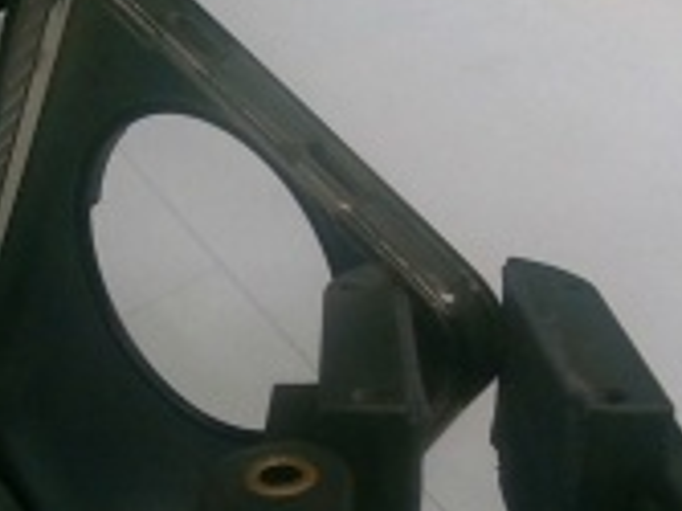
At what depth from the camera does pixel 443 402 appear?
10.6 cm

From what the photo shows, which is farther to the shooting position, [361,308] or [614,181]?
[614,181]

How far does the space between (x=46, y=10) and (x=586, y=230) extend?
0.264 meters

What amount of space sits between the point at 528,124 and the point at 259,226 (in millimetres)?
132

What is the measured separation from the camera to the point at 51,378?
0.169 metres

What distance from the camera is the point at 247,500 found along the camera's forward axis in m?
0.067

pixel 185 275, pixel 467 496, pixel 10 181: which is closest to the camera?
pixel 10 181

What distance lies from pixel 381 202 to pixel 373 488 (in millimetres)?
42

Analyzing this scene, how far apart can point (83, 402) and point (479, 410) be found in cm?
16.4

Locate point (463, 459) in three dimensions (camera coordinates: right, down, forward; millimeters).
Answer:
(40, 67, 287)

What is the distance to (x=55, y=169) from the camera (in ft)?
0.489

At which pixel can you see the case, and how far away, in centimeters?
(38,398), 17.2 centimeters

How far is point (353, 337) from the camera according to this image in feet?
0.293

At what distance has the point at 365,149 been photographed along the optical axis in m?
0.402

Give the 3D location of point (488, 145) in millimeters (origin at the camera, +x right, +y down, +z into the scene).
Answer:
(66, -49, 398)

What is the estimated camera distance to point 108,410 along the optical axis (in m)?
0.166

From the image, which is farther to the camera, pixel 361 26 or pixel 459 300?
pixel 361 26

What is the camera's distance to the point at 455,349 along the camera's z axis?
10.3 centimetres
